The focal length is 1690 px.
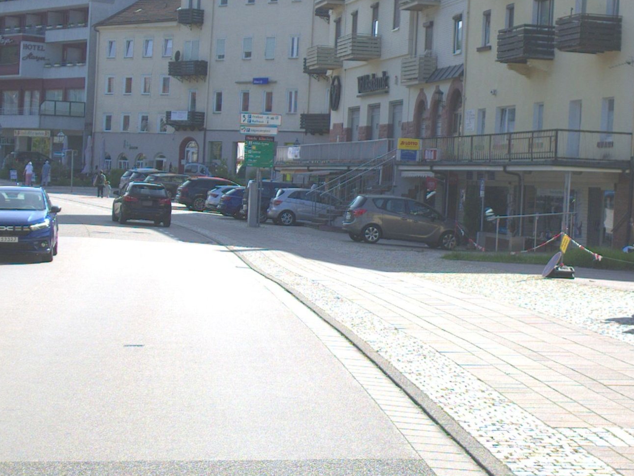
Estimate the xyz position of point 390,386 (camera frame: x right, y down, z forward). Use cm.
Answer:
(58, 118, 1351)

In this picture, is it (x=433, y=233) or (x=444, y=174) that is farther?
(x=444, y=174)

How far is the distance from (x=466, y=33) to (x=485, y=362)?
177 ft

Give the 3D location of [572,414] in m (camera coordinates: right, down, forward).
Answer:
(1.82, 1.25, 12.05)

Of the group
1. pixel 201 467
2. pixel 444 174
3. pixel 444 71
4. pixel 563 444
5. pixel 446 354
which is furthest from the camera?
pixel 444 71

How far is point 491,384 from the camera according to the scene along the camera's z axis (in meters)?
13.8

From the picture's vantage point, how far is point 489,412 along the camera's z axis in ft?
39.5

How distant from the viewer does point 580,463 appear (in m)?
9.84

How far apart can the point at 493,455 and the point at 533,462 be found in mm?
393

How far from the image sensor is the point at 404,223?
179ft

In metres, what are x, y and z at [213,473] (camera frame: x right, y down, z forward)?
(-0.57, 1.28, 9.25)

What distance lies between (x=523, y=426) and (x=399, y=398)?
4.90ft

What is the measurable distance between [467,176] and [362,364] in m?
48.0

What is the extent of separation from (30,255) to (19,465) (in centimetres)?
2662

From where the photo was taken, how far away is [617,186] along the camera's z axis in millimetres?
51007

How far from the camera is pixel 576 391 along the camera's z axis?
1345cm

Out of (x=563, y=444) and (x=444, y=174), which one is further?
(x=444, y=174)

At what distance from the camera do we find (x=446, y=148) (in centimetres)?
6023

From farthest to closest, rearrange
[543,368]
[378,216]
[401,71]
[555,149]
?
[401,71] → [378,216] → [555,149] → [543,368]

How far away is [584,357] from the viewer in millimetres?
16268

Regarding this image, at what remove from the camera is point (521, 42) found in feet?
188

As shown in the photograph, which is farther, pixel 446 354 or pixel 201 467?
pixel 446 354

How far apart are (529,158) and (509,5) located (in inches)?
474
